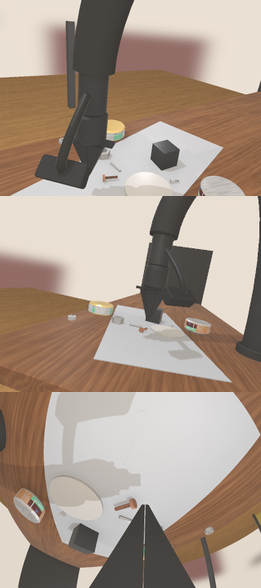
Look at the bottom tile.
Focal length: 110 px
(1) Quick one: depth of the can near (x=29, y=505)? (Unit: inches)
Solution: ~6.5 inches
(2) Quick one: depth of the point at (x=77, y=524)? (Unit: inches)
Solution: ~9.2 inches
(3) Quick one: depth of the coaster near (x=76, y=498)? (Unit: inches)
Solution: ~6.5 inches
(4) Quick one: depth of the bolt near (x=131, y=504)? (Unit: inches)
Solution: ~5.8 inches
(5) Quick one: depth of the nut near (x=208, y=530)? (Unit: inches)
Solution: ~7.8 inches
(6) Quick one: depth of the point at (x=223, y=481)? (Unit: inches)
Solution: ~4.8 inches
